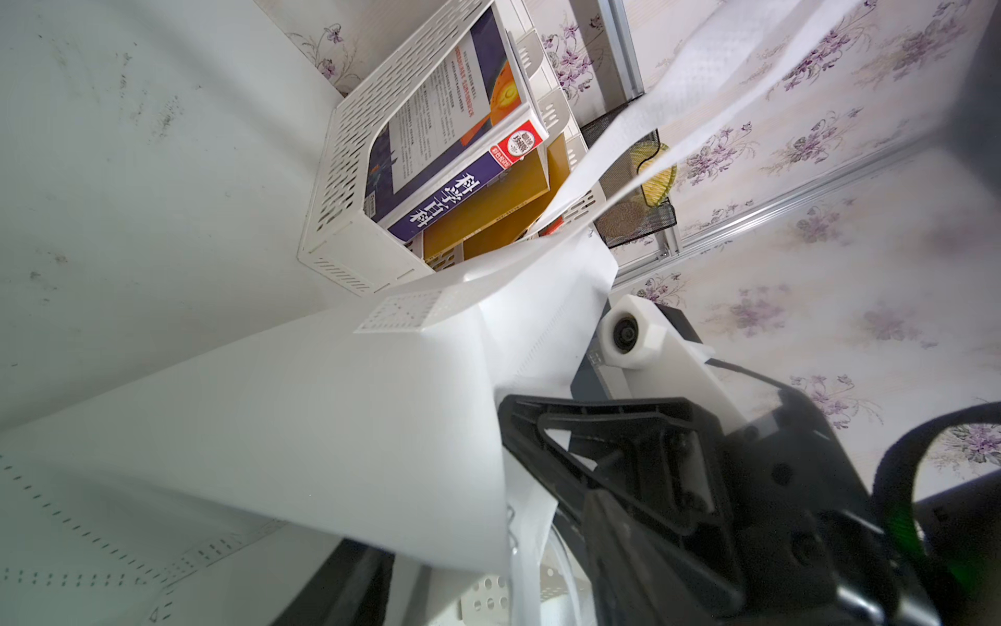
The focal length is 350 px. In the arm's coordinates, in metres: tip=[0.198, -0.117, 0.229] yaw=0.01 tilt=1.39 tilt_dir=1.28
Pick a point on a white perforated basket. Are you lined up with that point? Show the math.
White perforated basket: at (349, 249)
Spot straight below the gripper: (124, 580)
Gap right in the picture: about 0.018 m
Gap up in the picture: about 0.244 m
Picture right, in the arm's axes = (cos(yaw), sin(yaw)) = (cos(0.01), sin(0.01)) = (1.000, 0.010)
Picture up, in the arm's axes = (-sin(yaw), cos(yaw)) = (-0.010, 1.000)
Move = gap right * picture right + gap up * picture up = 0.018 * (1.000, 0.010) + 0.244 * (-0.010, 1.000) = (0.016, 0.244) m
Target = tip + move = (0.198, -0.117) + (0.016, 0.244) = (0.214, 0.127) m
Distance to move = sqrt(0.016^2 + 0.244^2) = 0.245 m
Lined up (within 0.02 m)? 0.245 >= 0.02, so no
